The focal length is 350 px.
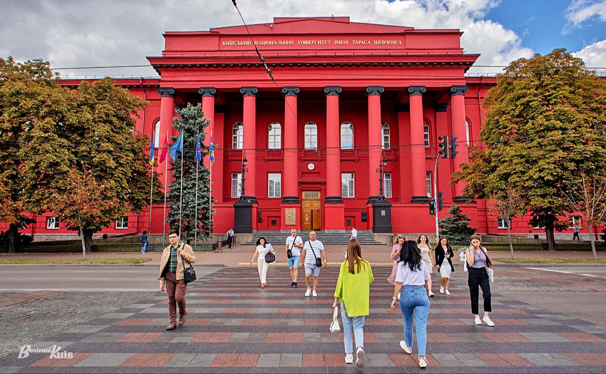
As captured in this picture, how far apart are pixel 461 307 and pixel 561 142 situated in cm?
1943

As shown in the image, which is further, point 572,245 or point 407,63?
point 407,63

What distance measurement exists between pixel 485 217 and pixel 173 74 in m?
32.4

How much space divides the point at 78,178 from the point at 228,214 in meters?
12.3

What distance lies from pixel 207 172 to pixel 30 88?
1266cm

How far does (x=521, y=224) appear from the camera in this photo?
33406mm

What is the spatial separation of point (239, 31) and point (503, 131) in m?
25.1

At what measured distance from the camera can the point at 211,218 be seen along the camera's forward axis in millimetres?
25828

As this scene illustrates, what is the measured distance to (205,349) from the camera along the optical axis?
541 centimetres

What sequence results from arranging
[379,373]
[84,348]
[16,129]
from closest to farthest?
[379,373] → [84,348] → [16,129]

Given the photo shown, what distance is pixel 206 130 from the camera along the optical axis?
3197 cm

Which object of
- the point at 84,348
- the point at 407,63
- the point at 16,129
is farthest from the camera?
the point at 407,63

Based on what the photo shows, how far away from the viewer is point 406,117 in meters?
35.3

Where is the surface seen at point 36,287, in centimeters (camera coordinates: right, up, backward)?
(-882, -332, -1166)

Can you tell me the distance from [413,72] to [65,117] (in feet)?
91.8

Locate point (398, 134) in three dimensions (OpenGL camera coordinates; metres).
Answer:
(9.54, 5.22, -35.00)

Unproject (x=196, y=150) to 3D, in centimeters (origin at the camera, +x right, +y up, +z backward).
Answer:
(-777, 269, -2564)

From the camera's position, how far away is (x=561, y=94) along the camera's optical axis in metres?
22.8

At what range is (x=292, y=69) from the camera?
32.1 meters

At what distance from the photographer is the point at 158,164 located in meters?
31.6

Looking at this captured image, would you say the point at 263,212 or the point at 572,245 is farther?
the point at 263,212

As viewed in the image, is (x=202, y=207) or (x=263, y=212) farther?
(x=263, y=212)

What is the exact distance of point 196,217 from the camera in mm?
24984
